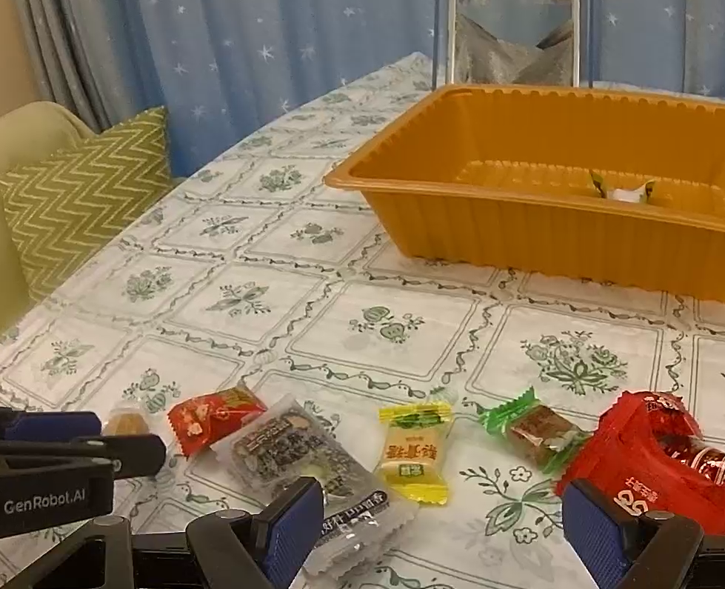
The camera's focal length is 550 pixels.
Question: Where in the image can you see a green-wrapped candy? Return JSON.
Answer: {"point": [538, 433]}

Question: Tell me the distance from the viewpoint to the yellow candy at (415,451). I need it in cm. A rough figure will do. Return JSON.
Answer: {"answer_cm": 21}

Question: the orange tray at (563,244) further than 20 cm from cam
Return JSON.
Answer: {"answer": true}

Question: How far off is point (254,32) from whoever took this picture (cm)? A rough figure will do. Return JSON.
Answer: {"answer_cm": 97}

